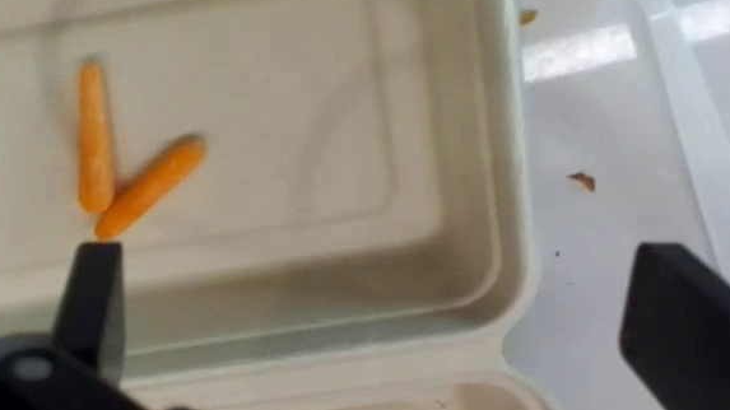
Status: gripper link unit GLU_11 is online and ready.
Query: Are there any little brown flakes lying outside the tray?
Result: Yes, a few.
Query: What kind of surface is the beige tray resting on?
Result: It is resting on a smooth, shiny, pale surface.
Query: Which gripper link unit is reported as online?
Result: The gripper link unit reported as online is GLU_11.
Query: If you stretched a string from the surface at (x=679, y=108) straight to the surface at (x=443, y=215), how long would it be? Round it.
Result: 3 inches
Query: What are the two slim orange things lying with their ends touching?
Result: They look like two small carrots.
Query: From the camera's point of view, which is nearer: the surface at (x=480, y=28) or the surface at (x=365, y=228)?
Result: the surface at (x=480, y=28)
Query: I'd like to know the distance between the surface at (x=621, y=108) and the open container @ (x=265, y=70). Round it.
Result: 4 inches
